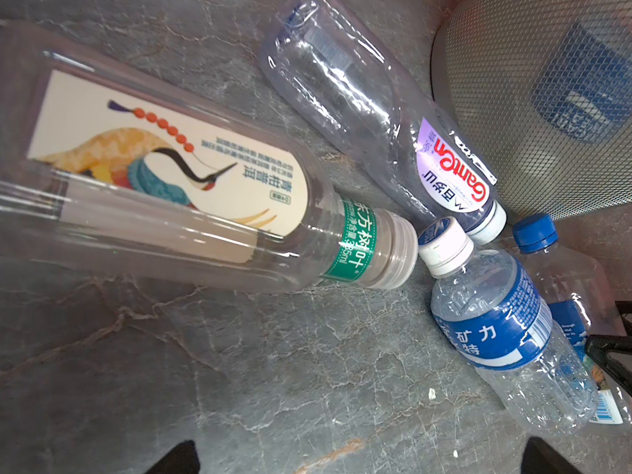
Input: Would a ruler show the blue-labelled bottle at pixel <491, 312> as wider than 4.6 inches?
Output: No
Input: What's the grasp width for the white-and-lilac label at pixel <455, 184>? Measure in inches.
Output: 1.2 inches
Input: which of the white-and-lilac label at pixel <455, 184> and the plastic bottle at pixel <329, 66> does the camera see from farther away
Output: The white-and-lilac label
Input: I need the length of the white-and-lilac label at pixel <455, 184>. Measure in inches.
Output: 2.3 inches
Input: The blue-labelled bottle at pixel <491, 312>, length end to end? Measure in inches.
Output: 6.7 inches
Input: Tell me the distance from the camera to the blue-labelled bottle at pixel <491, 312>. Measure in inches.
Output: 7.7 inches
